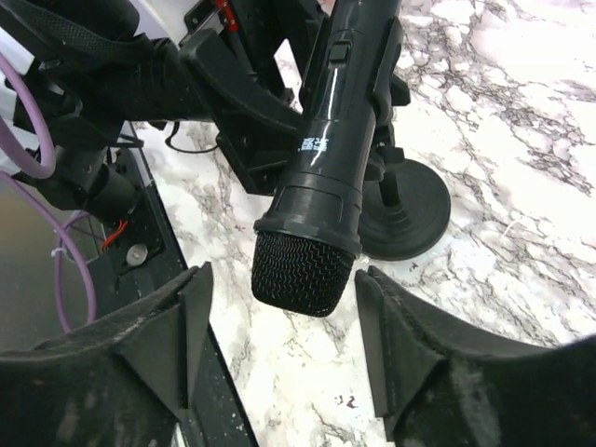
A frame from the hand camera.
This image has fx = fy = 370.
- The pole near (389, 191) and point (435, 127): how much farther off is the second one? Use millimeters. Just the number.
= 62
- Estimate the distance between the camera and point (158, 69). Use millimeters. Just the number.
= 233
- Distance from camera: which is greater, point (476, 62) or point (36, 232)?
= point (36, 232)
- i need the depth for point (294, 42)
Use millimeters. Just the number.
= 243
